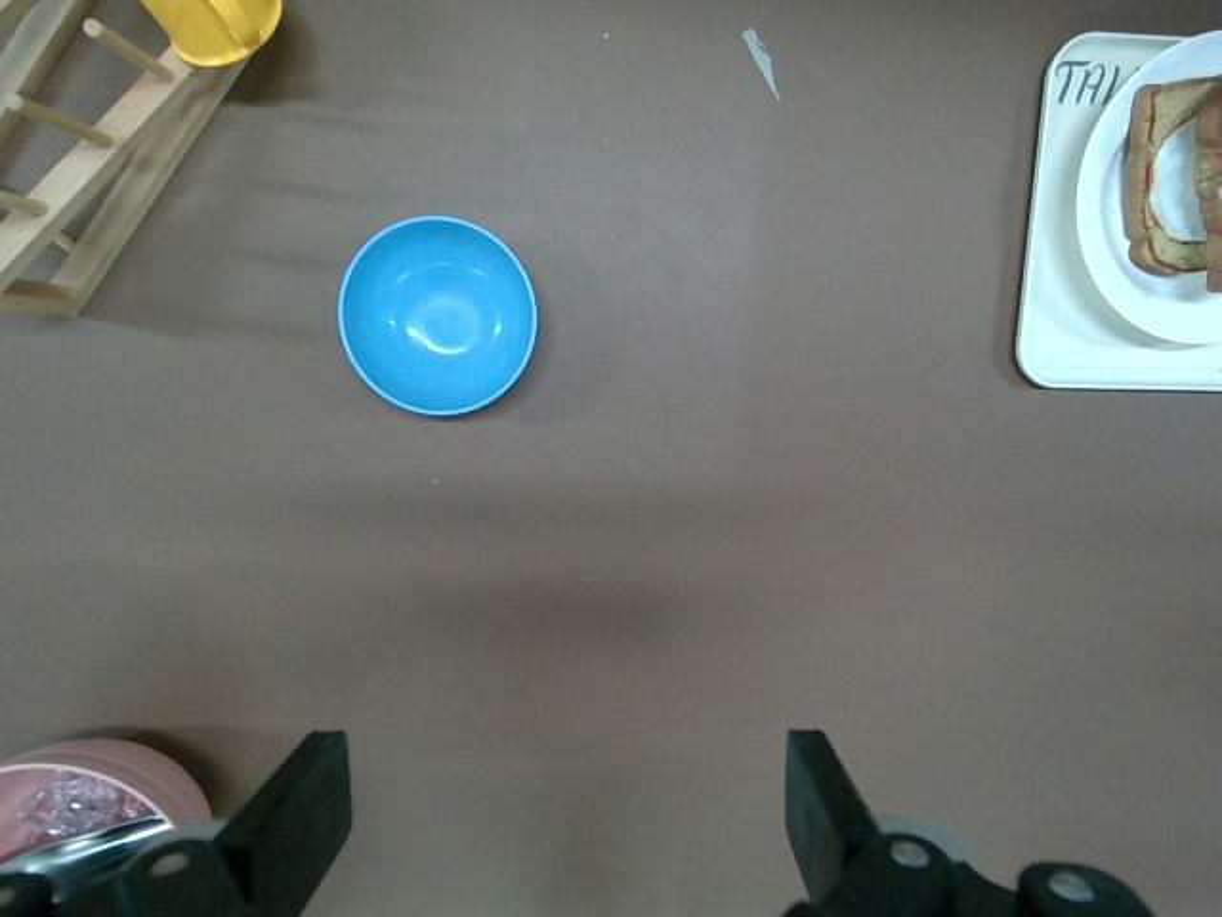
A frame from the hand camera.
<question>In the picture, is moving to the round white plate seen at [1169, 306] from the centre a move away from or towards the left edge?</question>
<answer>Away from.</answer>
<question>To centre the round white plate seen at [1169, 306] in a zoomed-in view, which direction should the image itself be dragged, right or left?</question>
<answer>Left.</answer>
